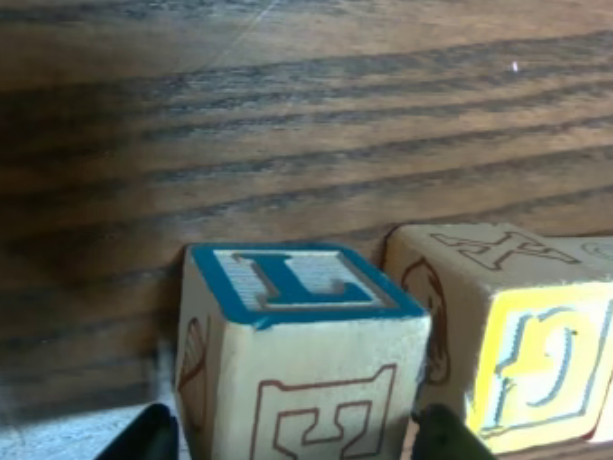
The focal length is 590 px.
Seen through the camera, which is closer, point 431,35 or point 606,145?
point 431,35

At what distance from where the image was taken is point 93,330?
0.315 feet

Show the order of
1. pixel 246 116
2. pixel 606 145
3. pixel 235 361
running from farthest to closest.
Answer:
1. pixel 606 145
2. pixel 246 116
3. pixel 235 361

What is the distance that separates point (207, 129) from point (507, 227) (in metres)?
0.064

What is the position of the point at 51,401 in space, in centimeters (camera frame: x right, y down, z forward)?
(-4.3, 2.9, 9.7)

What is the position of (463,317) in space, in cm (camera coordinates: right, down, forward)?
(2.4, 1.3, 9.0)

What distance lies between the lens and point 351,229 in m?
0.108

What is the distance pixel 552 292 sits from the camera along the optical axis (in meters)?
0.089

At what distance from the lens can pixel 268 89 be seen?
9.4 cm

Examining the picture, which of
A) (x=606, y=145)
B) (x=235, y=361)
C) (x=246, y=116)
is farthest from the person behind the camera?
(x=606, y=145)

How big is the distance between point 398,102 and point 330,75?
0.047ft

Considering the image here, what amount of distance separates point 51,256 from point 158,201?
0.060 ft

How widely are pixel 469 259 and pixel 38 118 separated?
0.227 ft

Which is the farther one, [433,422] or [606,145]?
[606,145]

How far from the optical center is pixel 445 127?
109 millimetres

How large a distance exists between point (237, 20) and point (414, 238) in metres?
0.048

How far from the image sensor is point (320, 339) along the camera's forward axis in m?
0.075

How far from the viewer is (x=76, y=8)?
80 mm

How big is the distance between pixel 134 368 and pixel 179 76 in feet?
0.164

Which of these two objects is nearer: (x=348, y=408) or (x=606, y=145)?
(x=348, y=408)

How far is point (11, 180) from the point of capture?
0.084m

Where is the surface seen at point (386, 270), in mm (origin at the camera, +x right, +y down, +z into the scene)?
(15, 8, 111)

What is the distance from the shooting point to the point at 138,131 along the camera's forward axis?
3.50 inches
